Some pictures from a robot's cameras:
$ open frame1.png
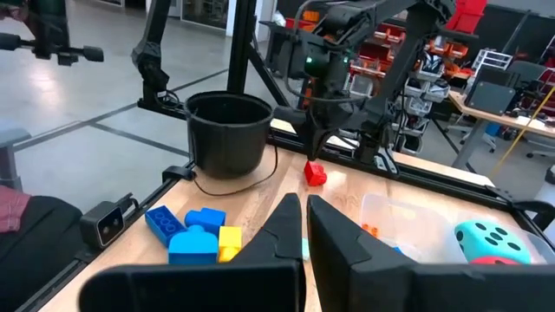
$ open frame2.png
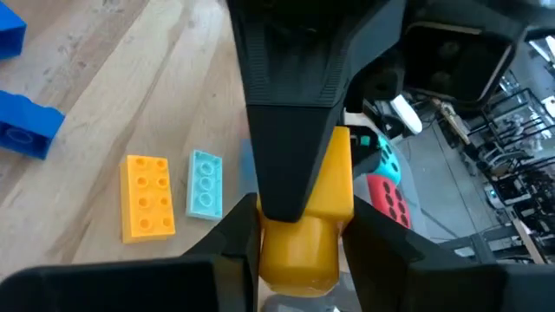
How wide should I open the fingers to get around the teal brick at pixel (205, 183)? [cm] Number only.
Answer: 3.3
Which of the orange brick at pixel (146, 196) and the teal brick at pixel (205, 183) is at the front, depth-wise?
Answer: orange brick
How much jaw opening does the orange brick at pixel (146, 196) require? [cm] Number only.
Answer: 3.6
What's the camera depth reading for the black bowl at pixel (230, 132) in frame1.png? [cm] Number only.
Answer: 48.7
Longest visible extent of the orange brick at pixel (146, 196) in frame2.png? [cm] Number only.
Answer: 6.3
